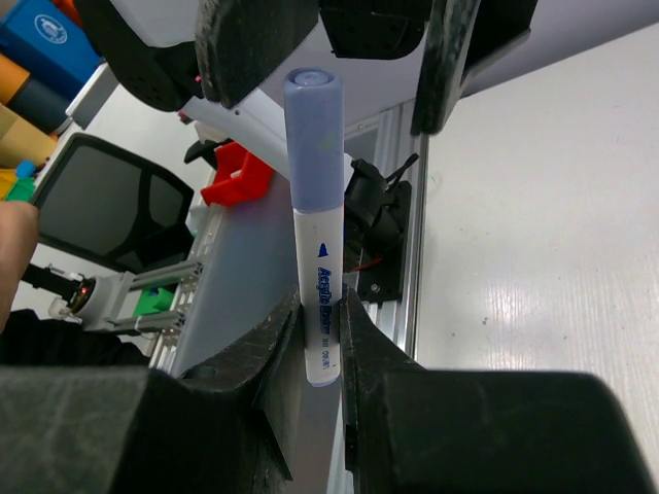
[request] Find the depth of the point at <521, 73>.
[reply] About 65.2cm from the camera.
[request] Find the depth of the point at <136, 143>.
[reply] About 185.7cm from the camera.
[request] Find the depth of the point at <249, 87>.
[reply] About 8.4cm from the camera.
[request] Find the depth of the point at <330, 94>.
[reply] About 7.8cm from the camera.
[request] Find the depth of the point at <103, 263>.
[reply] About 129.4cm from the camera.
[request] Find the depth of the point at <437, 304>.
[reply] About 51.5cm from the camera.
